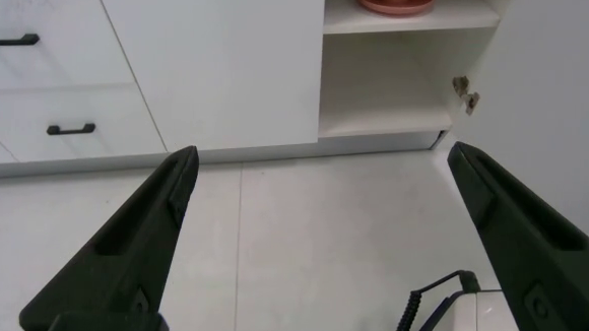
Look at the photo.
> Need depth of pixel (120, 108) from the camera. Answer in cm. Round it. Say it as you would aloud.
seventy-five centimetres
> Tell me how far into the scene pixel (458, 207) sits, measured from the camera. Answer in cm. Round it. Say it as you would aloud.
eighty-six centimetres
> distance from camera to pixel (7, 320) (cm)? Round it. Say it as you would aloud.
sixty-nine centimetres
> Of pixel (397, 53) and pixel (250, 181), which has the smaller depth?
pixel (250, 181)
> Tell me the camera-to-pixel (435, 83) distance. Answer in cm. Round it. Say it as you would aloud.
ninety-six centimetres
